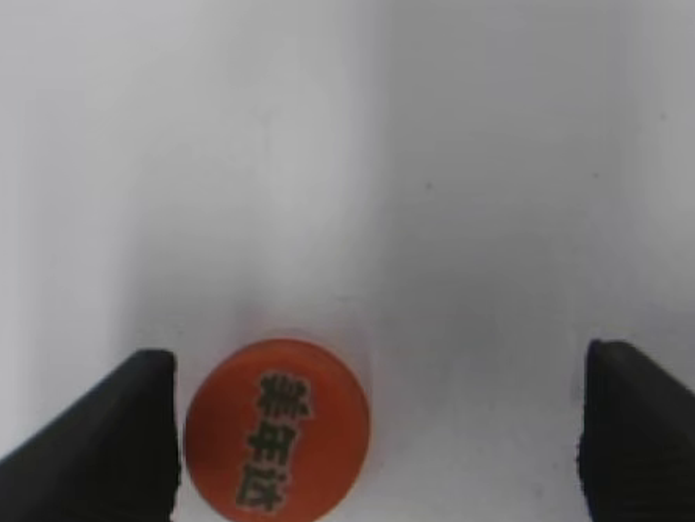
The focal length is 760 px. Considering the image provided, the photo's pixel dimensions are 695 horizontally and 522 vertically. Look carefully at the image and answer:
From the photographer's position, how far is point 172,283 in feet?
0.398

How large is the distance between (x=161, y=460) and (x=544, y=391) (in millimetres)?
57

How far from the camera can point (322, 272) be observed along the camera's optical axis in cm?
11.8

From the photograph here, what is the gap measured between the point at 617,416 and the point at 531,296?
2.1cm

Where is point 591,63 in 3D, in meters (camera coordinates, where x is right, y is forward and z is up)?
(0.037, 0.113, 0.030)

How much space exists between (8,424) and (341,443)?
0.179 feet

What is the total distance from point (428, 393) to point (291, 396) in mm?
22

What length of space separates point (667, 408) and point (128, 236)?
83 millimetres

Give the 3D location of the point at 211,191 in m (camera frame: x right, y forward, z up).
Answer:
(-0.021, 0.121, 0.011)

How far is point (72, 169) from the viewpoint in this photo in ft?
0.411

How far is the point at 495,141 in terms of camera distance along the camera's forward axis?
11.5 cm

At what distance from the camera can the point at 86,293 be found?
124mm

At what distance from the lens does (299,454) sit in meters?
0.110

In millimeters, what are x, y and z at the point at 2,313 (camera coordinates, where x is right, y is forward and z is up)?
(-54, 125, -8)

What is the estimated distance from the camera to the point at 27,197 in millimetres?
126

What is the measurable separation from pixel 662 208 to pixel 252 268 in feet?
0.207

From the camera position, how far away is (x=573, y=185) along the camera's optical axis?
114mm

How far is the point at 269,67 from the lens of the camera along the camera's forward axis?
0.120m
